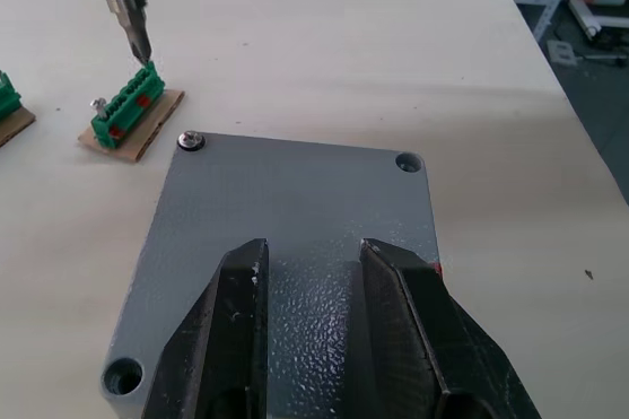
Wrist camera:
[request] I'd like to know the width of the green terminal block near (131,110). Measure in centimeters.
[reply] From the image, the width of the green terminal block near (131,110) is estimated at 1.5 cm.
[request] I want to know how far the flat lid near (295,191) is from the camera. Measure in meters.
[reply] In this image, the depth of the flat lid near (295,191) is roughly 0.119 m.
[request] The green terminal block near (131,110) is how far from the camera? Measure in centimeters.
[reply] Along the camera's viewing axis, the green terminal block near (131,110) is 19.9 cm out.
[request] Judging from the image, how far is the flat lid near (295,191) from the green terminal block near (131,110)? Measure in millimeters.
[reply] The green terminal block near (131,110) lies at a distance from the flat lid near (295,191) of about 114 mm.
